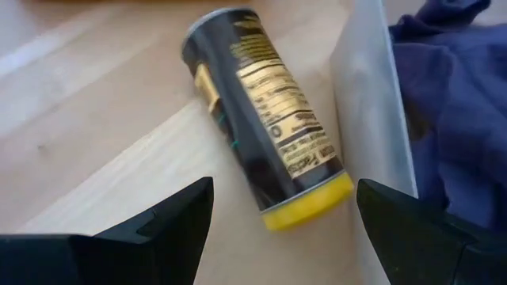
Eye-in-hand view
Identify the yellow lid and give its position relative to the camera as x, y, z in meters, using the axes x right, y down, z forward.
0.027, 0.025, 0.113

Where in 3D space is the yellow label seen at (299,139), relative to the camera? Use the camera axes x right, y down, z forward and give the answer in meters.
0.021, -0.003, 0.120

